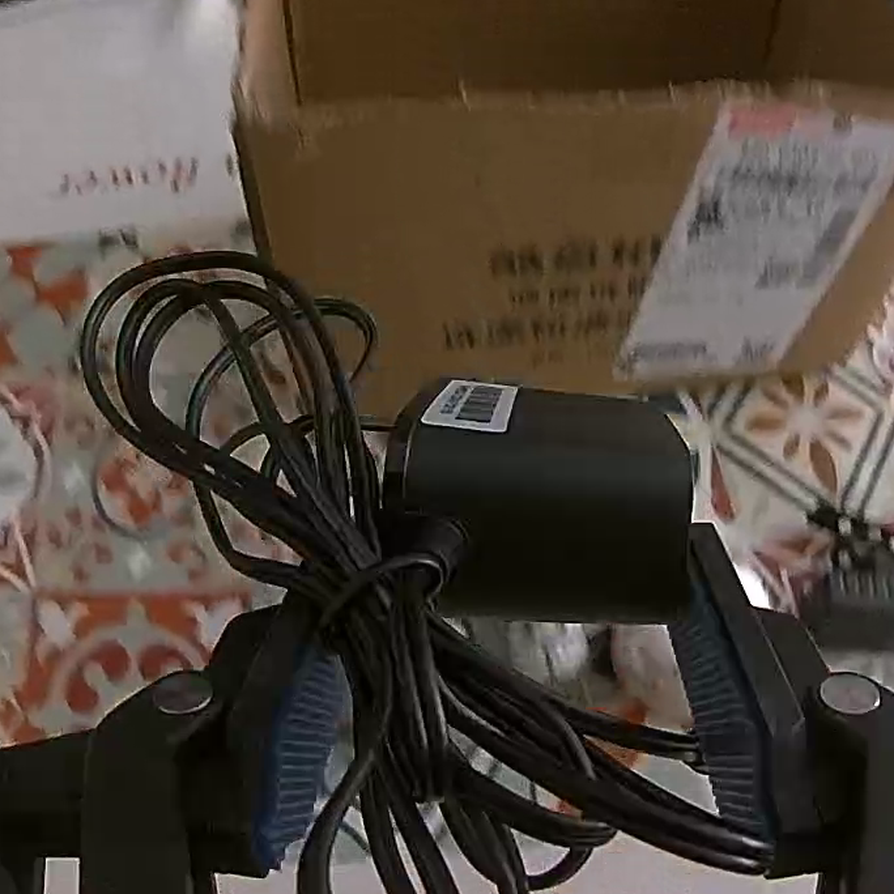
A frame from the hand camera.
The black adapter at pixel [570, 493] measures 4 cm across.
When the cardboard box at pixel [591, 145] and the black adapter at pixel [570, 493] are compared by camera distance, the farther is the cardboard box.
